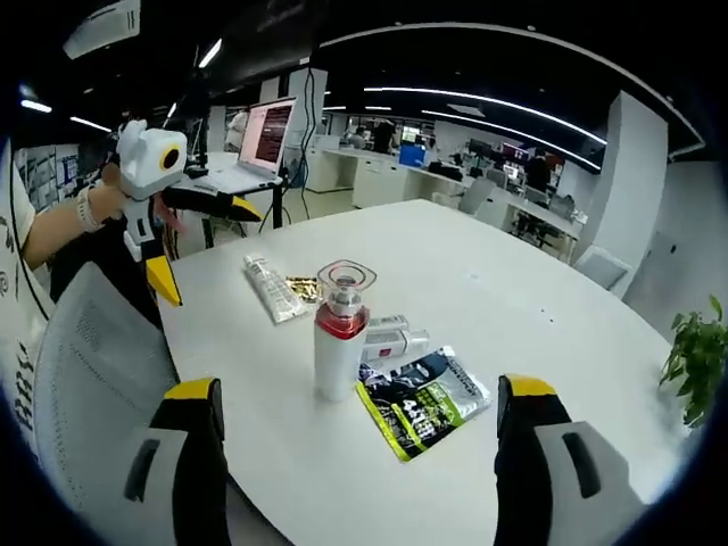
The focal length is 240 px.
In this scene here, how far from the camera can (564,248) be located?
237.5 cm

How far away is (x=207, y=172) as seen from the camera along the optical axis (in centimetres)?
63.9

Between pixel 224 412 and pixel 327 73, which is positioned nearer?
pixel 224 412

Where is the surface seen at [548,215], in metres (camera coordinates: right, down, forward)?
(2.114, -0.647, 2.029)

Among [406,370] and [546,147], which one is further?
[546,147]

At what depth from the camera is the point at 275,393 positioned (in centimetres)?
24.6

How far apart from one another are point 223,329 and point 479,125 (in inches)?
256.16

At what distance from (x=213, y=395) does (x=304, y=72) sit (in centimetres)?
507.7

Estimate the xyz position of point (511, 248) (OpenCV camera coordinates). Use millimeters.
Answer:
(571, -93, 780)

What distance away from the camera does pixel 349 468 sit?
0.594 feet

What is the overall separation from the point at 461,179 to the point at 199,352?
2616 mm

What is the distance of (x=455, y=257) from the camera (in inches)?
24.41

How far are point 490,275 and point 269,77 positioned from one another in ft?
2.615

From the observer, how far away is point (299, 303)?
0.374m

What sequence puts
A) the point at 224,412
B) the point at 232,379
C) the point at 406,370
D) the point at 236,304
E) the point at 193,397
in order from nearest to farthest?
1. the point at 193,397
2. the point at 224,412
3. the point at 232,379
4. the point at 406,370
5. the point at 236,304

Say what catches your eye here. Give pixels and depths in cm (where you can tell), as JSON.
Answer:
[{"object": "white tube", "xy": [271, 287], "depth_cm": 38.3}, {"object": "potted plant", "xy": [694, 358]}, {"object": "round white table", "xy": [512, 284], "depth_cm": 53.8}, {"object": "laptop", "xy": [256, 142], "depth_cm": 64.0}, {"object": "small gold sachet", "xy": [303, 289], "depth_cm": 42.1}, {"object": "dark green sachet", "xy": [427, 400], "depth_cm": 25.6}]

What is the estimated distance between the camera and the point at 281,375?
0.268 metres

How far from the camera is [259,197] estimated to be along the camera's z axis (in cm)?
190.6
